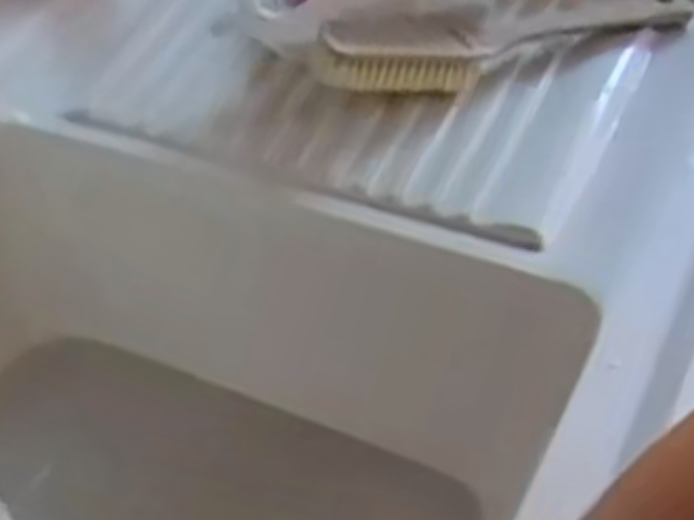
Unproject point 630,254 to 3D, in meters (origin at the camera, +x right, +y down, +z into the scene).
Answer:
(0.145, -0.003, 0.686)

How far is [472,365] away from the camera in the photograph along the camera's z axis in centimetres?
81.5

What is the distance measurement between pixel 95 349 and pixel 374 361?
0.192m

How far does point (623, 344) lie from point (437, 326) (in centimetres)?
17.1

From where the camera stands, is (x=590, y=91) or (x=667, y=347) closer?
(x=667, y=347)

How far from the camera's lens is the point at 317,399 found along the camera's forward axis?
82.8 centimetres

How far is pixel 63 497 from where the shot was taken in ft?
2.892

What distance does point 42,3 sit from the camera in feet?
2.836

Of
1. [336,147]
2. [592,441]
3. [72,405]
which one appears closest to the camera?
[592,441]

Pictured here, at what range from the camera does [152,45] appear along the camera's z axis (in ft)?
2.775

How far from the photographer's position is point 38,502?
88.1cm

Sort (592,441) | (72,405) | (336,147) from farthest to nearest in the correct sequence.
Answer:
1. (72,405)
2. (336,147)
3. (592,441)

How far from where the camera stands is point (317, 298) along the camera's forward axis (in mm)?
804

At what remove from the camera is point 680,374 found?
67.0cm

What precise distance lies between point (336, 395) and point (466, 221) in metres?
0.159

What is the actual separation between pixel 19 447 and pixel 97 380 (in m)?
0.068

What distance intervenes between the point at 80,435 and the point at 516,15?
0.386 metres

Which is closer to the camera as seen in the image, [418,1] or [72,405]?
[418,1]

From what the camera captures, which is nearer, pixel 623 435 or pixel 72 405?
pixel 623 435

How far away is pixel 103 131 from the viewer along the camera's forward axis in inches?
31.64

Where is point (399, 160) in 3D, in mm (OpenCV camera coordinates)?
(30, -56, 759)

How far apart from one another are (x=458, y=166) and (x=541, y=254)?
9.2 centimetres

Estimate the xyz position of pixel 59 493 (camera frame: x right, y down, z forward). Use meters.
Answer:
(-0.187, 0.152, 0.882)
